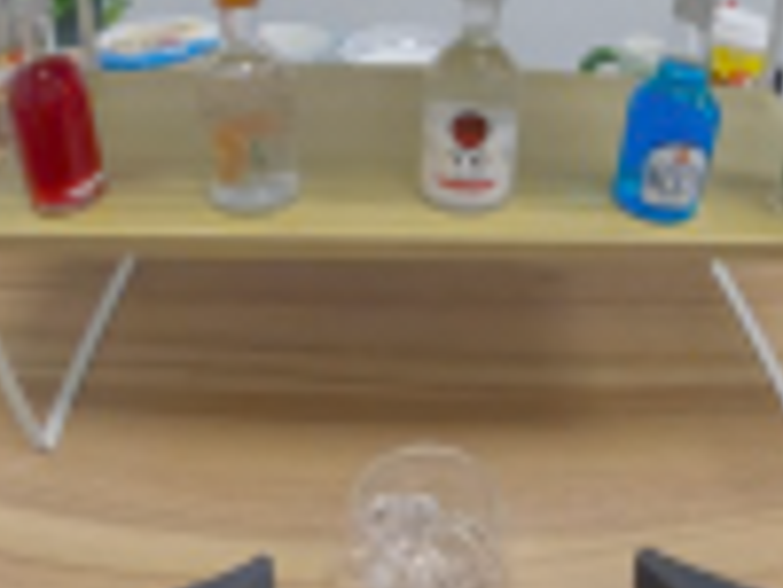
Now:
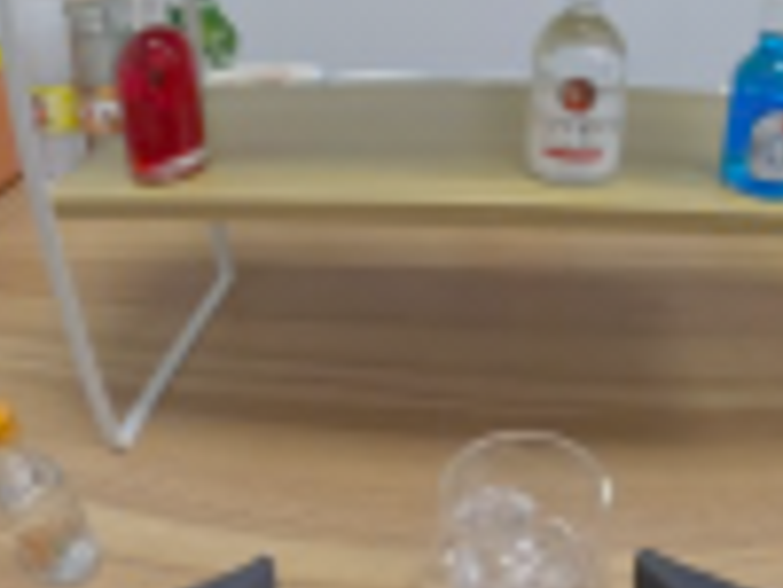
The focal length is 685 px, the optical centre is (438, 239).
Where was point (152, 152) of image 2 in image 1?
[49, 183]
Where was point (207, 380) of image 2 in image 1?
[119, 371]
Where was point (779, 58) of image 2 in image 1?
[678, 86]
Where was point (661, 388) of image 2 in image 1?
[557, 365]
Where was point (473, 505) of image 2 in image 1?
[382, 505]
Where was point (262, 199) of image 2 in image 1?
[160, 235]
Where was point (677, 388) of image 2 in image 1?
[572, 365]
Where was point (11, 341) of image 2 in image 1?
out of view
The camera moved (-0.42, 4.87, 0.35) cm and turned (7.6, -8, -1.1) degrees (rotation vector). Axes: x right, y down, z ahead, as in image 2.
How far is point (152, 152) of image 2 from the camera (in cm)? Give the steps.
Match in image 1: (49, 183)
Lens distortion: too large to triangulate
Depth ≈ 28.5 cm
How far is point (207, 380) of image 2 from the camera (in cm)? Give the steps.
Match in image 1: (119, 371)
Lens distortion: too large to triangulate
Depth ≈ 41.8 cm
